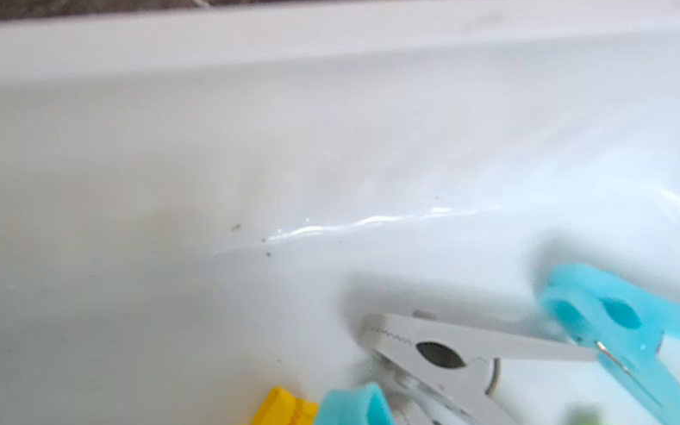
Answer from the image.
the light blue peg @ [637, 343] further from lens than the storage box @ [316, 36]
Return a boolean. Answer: True
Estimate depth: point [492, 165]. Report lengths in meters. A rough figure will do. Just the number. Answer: 0.13
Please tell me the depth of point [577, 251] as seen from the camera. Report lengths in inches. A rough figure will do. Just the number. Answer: 6
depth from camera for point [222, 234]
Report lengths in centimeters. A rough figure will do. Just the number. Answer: 12
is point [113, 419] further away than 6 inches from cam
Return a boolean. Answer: False
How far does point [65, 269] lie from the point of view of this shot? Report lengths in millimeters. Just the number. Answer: 113
